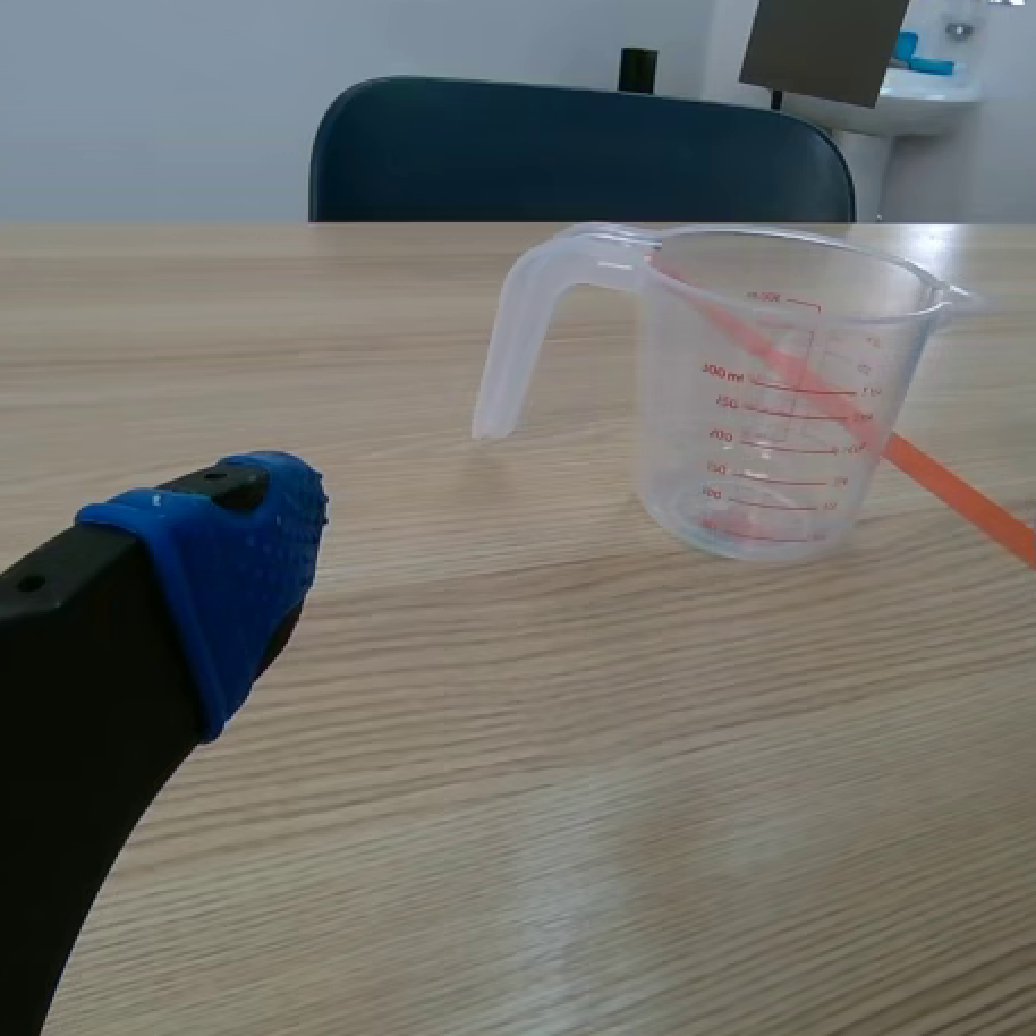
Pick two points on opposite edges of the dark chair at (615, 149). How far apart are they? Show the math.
Physical size ≈ 42.6 cm
Endpoints: (313, 149), (837, 149)
Apparent size = 837 − 313 = 524 px
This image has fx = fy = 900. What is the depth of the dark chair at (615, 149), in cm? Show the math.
Depth = focal length × physical size / apparent size = 900 × 42.6 / 524 = 73.2 cm
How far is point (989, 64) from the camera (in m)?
2.064
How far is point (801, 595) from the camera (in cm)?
27.5
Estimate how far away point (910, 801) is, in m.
0.207
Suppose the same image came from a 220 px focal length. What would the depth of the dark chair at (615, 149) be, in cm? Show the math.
Depth = focal length × physical size / apparent size = 220 × 42.6 / 524 = 17.9 cm
